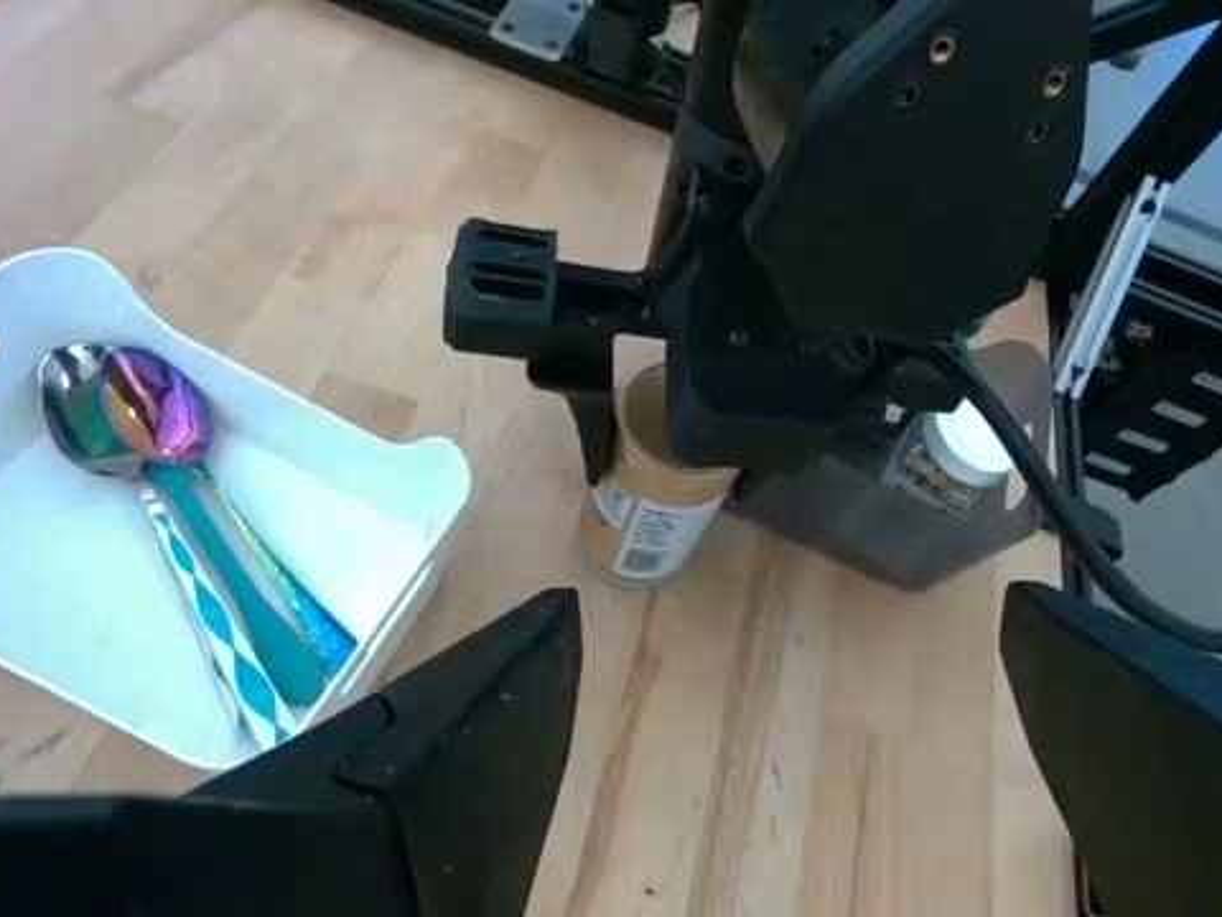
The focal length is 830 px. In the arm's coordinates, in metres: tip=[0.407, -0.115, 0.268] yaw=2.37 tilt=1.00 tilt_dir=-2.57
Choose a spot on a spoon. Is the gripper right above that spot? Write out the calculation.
Spoon: pixel (72, 368)
Spot straight below the gripper: (509, 891)
Gap right in the image ≈ -0.205 m
Gap up in the image ≈ 0.177 m
Image right, in the arm's axes = (cos(yaw), sin(yaw)) = (cos(2.37), sin(2.37)) = (-0.717, 0.697)
Image up, in the arm's axes = (-sin(yaw), cos(yaw)) = (-0.697, -0.717)
Move = gap right * image right + gap up * image up = -0.205 * (-0.717, 0.697) + 0.177 * (-0.697, -0.717) = (0.024, -0.270) m
Goal = tip + move = (0.407, -0.115) + (0.024, -0.270) = (0.431, -0.385) m
Length of the move = sqrt(0.024^2 + (-0.270)^2) = 0.271 m
Lined up (within 0.02 m)? 0.271 >= 0.02, so no
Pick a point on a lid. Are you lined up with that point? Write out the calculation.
Lid: pixel (961, 436)
Spot straight below the gripper: (509, 891)
Gap right in the image ≈ 0.157 m
Gap up in the image ≈ 0.171 m
Image right, in the arm's axes = (cos(yaw), sin(yaw)) = (cos(2.37), sin(2.37)) = (-0.717, 0.697)
Image up, in the arm's axes = (-sin(yaw), cos(yaw)) = (-0.697, -0.717)
Move = gap right * image right + gap up * image up = 0.157 * (-0.717, 0.697) + 0.171 * (-0.697, -0.717) = (-0.232, -0.013) m
Goal = tip + move = (0.407, -0.115) + (-0.232, -0.013) = (0.175, -0.128) m
Length of the move = sqrt((-0.232)^2 + (-0.013)^2) = 0.232 m
Lined up (within 0.02 m)? 0.232 >= 0.02, so no
